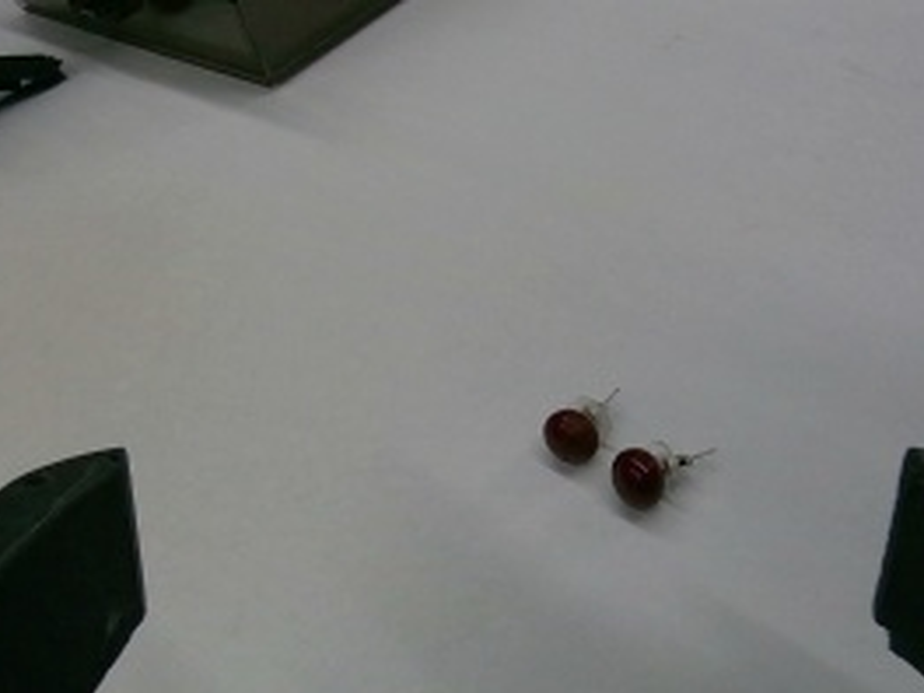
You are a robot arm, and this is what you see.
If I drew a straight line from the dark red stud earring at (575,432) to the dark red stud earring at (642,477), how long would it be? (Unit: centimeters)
1.6 cm
